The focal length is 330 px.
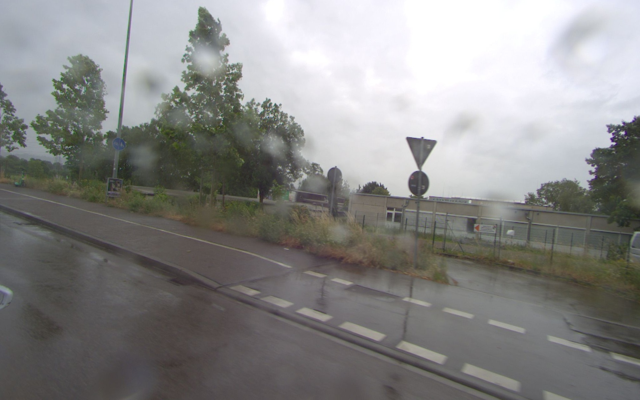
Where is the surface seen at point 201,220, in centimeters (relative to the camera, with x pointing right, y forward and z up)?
(-430, 1183, -41)

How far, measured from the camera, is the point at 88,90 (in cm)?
1993

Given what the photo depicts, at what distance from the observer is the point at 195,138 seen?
1413 cm

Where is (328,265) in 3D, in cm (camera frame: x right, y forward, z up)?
(18, 859, -141)

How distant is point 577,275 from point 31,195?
24452 mm

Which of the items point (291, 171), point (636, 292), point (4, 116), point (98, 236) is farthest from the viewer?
point (291, 171)

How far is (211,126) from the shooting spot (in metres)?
14.7

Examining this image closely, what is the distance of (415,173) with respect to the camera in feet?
26.3

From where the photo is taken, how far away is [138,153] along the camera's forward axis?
54.6 metres

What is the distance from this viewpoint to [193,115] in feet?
41.8

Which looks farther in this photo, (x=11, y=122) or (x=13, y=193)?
(x=11, y=122)

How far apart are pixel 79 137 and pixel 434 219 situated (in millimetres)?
34208

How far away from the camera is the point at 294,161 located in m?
43.5

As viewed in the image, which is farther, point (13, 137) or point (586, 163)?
point (586, 163)

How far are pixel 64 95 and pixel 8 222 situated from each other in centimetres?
1350

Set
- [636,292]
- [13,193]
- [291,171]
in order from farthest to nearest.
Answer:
[291,171] → [13,193] → [636,292]

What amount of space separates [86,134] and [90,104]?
5.95 feet

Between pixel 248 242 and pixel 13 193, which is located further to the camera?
pixel 13 193

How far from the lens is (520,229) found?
114 feet

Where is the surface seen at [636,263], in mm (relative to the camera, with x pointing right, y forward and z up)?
(9267, 9676, -1543)

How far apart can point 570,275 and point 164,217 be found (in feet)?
50.0

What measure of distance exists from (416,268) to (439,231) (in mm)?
31709

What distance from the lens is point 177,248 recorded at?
7.51 m
